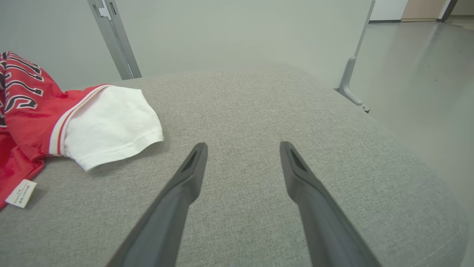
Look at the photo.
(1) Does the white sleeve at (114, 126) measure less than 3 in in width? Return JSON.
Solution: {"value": false}
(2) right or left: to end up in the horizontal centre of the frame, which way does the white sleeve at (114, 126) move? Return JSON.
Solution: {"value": "right"}
